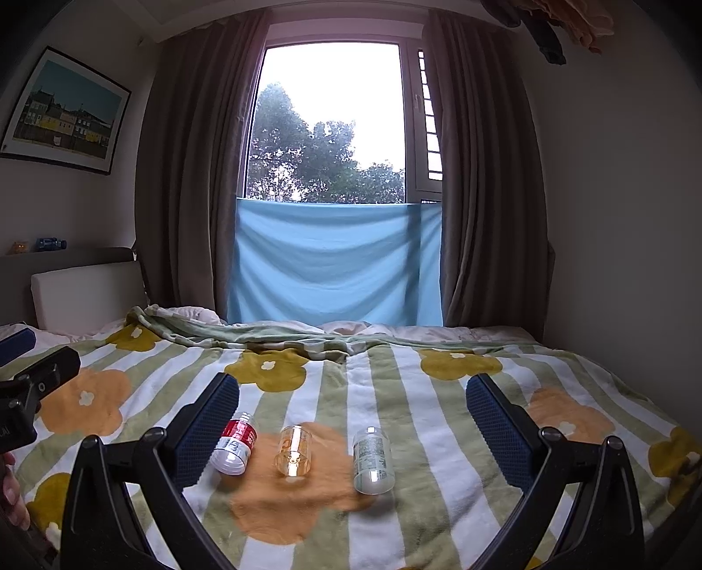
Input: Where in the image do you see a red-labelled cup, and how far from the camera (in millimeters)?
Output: (x=234, y=445), 346 mm
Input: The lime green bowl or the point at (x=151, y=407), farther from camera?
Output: I can't spot any lime green bowl.
